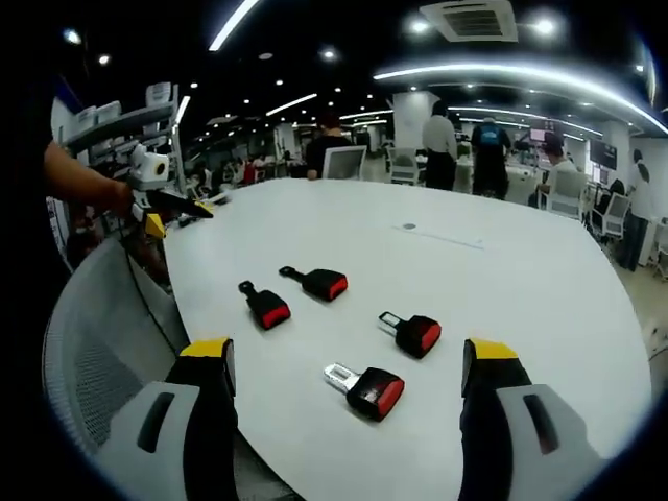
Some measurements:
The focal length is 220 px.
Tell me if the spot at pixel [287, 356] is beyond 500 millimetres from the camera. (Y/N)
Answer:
N
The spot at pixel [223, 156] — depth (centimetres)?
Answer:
551.6
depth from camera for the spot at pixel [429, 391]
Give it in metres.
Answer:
0.202
